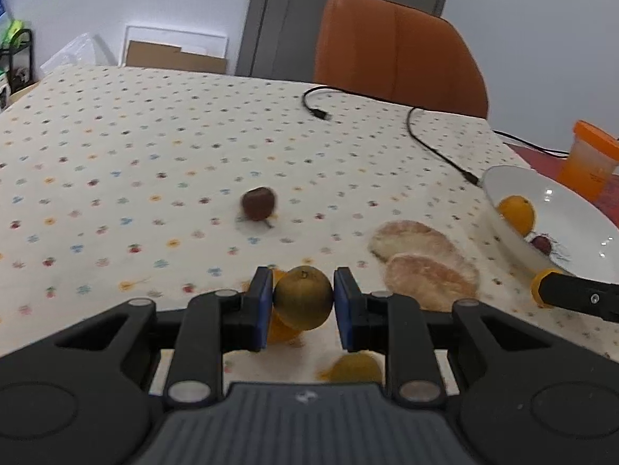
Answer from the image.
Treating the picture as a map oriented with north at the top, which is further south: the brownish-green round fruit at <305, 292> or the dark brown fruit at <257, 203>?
The brownish-green round fruit
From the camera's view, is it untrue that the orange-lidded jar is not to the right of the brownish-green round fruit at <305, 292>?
Yes
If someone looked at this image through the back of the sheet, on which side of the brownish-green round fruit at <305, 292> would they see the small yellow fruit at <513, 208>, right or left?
Left
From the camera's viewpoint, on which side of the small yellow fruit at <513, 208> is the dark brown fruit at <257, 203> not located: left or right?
Right
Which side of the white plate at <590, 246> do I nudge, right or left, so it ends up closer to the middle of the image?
Right
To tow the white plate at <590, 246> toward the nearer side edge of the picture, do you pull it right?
Yes
